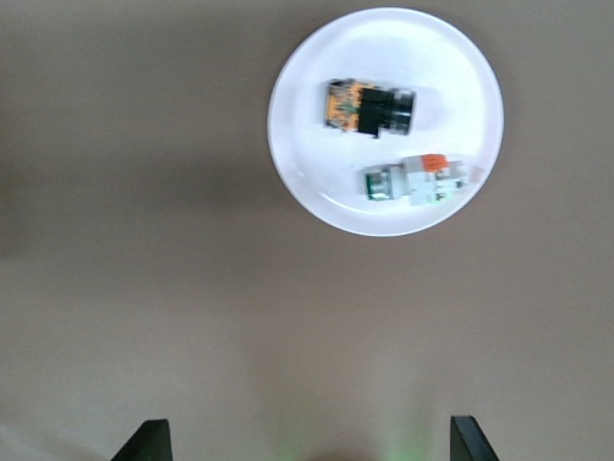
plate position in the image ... (314, 166)
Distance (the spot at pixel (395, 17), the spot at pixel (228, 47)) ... 13cm
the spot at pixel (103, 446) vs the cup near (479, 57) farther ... No cup visible
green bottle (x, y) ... Not in view
